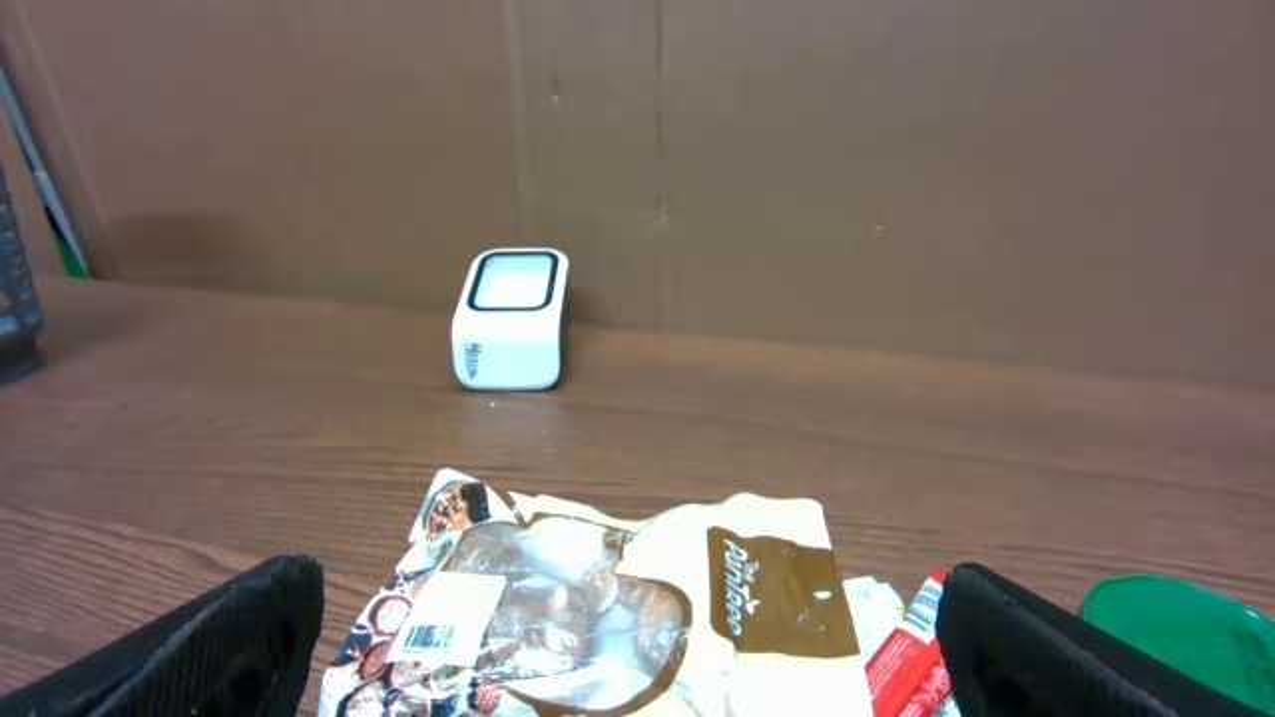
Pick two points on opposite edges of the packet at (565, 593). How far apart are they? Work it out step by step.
Actual size: about 22.0 cm
Edge pixels: (379, 593), (845, 593)
Size in the image = 845 - 379 = 466 px
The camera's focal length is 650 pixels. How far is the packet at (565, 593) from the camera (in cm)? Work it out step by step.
Depth = focal length * actual size / size in the image = 650 * 22.0 / 466 = 30.7 cm
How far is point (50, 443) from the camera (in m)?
0.483
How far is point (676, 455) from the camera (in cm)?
45.5
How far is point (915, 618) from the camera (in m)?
0.271
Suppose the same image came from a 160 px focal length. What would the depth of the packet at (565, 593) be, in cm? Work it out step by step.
Depth = focal length * actual size / size in the image = 160 * 22.0 / 466 = 7.6 cm
